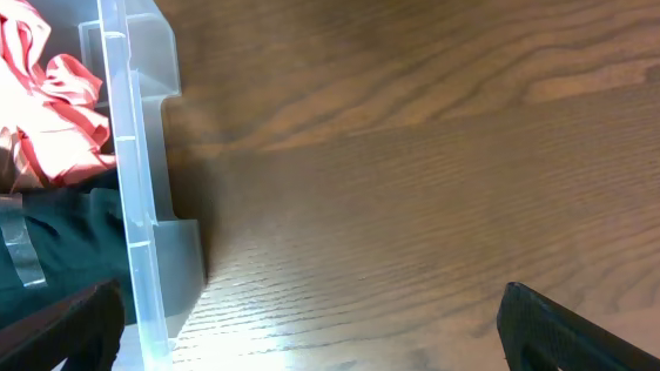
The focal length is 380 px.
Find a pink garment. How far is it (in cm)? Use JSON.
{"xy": [22, 128], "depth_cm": 25.5}
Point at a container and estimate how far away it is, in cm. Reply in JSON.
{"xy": [134, 62], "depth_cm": 19.3}
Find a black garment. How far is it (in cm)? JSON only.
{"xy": [74, 215], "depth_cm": 23.4}
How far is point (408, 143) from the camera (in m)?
0.312
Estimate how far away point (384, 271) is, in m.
0.311
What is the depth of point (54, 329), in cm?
6.9
